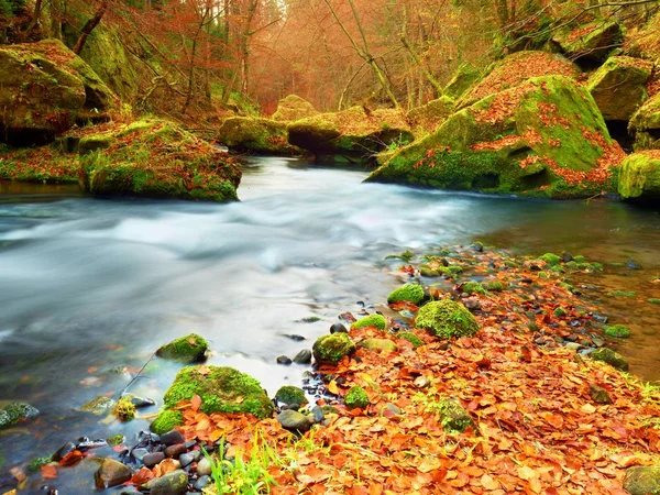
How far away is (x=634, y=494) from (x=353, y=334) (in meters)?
2.44

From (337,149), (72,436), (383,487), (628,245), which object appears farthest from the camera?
(337,149)

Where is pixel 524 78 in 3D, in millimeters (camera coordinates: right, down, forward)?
(6805, -5918, 16156)

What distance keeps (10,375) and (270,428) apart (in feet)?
7.20

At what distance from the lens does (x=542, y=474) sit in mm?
2439

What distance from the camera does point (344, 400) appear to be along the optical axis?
3.29 metres

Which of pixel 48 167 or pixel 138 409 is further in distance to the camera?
pixel 48 167

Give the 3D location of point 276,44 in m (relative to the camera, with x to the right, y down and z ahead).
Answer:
(-3.87, -14.74, 33.47)

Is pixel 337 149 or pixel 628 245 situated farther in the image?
pixel 337 149

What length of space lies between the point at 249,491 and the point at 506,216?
9.44m

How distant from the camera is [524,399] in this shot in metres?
3.24

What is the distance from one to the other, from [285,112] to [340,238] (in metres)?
21.2

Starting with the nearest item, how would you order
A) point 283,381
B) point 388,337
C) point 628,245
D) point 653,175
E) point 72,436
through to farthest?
1. point 72,436
2. point 283,381
3. point 388,337
4. point 628,245
5. point 653,175

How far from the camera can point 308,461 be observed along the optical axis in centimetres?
255

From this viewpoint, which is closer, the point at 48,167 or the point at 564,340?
the point at 564,340

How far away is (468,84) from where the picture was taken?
20641 mm

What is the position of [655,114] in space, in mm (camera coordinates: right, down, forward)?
(7972, -3251, 11305)

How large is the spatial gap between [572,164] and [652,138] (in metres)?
2.00

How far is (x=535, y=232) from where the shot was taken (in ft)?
29.1

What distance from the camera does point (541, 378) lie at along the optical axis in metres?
3.55

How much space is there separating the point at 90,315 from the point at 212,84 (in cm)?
3115

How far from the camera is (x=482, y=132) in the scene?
12188 millimetres

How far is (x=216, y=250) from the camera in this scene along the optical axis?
305 inches
